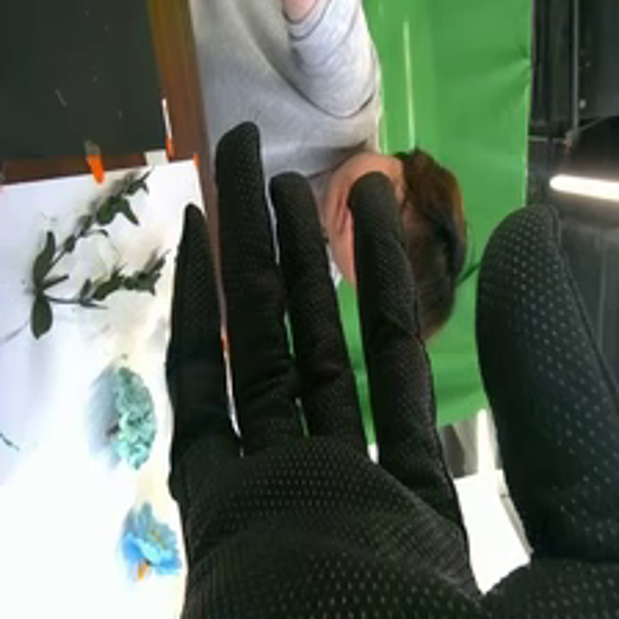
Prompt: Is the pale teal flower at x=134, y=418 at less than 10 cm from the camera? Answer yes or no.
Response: No.

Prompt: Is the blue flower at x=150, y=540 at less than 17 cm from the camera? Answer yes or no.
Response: No.

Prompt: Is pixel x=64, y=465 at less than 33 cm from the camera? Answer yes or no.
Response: Yes.

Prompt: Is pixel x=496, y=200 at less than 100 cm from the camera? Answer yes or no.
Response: No.

